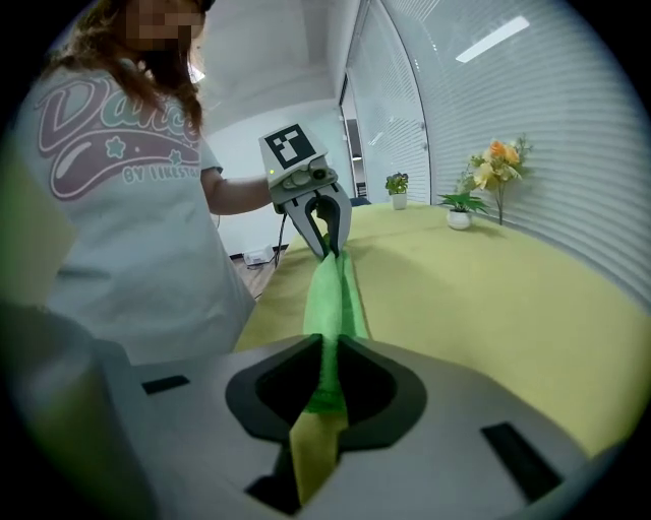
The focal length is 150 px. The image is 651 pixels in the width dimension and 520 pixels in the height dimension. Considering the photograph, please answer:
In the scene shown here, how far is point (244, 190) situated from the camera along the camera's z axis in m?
0.294

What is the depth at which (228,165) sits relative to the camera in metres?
2.172

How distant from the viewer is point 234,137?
6.574 ft

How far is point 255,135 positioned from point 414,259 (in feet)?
10.196

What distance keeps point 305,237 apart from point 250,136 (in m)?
3.061

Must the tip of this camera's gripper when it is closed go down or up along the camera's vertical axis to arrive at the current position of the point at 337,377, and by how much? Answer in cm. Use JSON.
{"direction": "down", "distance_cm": 3.2}

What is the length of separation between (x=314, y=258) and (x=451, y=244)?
265 mm

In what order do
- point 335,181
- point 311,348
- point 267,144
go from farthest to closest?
1. point 335,181
2. point 267,144
3. point 311,348

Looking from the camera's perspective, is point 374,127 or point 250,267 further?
point 250,267

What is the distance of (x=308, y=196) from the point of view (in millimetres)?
217

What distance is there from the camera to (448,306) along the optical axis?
0.427 ft

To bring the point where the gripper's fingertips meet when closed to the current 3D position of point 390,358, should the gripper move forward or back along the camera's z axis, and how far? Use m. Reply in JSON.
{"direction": "back", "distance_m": 0.037}

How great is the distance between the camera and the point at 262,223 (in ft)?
8.356

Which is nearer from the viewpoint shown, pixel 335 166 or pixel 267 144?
pixel 267 144

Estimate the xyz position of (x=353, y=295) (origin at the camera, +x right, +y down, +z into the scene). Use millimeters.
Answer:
(28, 39, 170)

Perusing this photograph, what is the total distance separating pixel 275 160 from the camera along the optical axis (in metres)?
0.173

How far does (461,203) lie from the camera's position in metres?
0.274

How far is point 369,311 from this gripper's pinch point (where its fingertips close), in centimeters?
6.7

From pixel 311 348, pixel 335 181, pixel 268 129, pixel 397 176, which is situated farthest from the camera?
pixel 268 129

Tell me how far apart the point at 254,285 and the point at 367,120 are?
7.060 ft

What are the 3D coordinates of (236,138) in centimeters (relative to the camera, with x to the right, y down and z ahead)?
(-160.3, -214.5, 201.5)

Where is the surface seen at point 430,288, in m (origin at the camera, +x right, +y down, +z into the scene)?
(0.120, 0.033, 0.159)

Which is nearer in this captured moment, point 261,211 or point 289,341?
point 289,341

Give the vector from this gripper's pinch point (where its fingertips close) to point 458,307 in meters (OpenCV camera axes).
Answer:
(0.139, -0.006, 0.018)

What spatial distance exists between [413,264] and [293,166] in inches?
8.66

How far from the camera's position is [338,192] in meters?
0.224

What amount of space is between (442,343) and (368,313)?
0.074 meters
